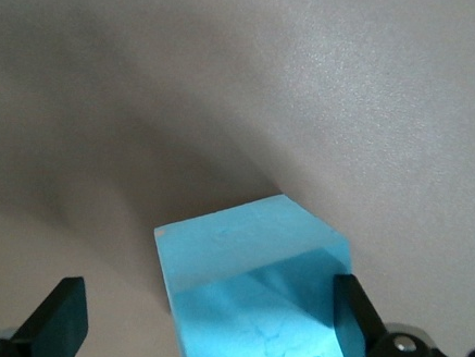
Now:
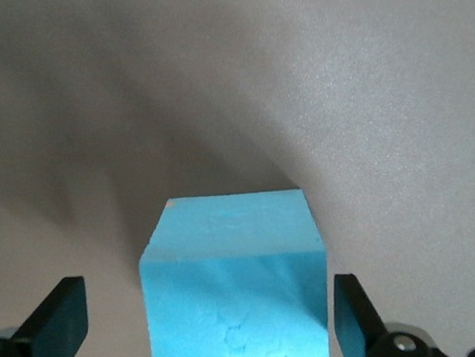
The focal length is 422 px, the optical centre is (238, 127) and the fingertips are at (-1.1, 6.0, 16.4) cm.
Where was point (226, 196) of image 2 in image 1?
[213, 214]
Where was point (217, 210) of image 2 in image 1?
[214, 228]
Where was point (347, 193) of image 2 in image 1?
[341, 193]
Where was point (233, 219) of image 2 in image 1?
[237, 233]
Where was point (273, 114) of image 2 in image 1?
[265, 119]
